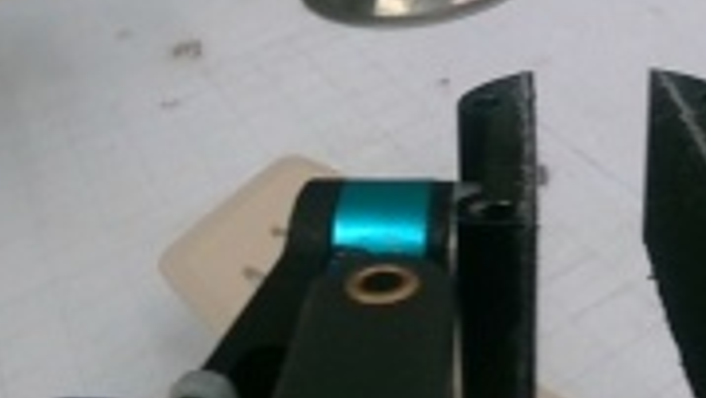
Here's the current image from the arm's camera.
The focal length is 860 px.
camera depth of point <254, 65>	45.7 cm
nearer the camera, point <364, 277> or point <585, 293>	point <364, 277>
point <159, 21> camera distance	52.1 cm
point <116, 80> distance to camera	47.4 cm
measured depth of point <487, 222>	7.6 cm
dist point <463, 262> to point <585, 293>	22.0 cm
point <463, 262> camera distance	7.7 cm
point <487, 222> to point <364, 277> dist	1.4 cm
